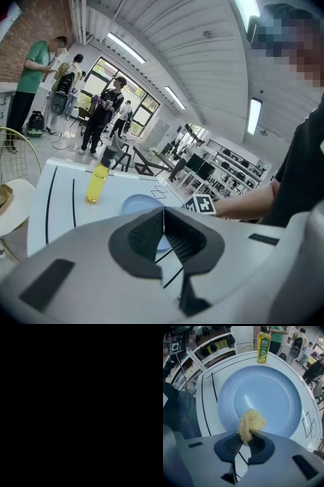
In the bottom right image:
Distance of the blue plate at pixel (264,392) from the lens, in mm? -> 144 millimetres
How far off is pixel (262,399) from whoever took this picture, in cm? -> 14.1 centimetres
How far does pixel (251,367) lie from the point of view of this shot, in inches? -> 5.6 inches
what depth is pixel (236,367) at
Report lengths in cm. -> 19.7 centimetres
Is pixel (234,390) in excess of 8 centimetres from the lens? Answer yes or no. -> Yes
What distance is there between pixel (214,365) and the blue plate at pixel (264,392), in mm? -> 385 millimetres
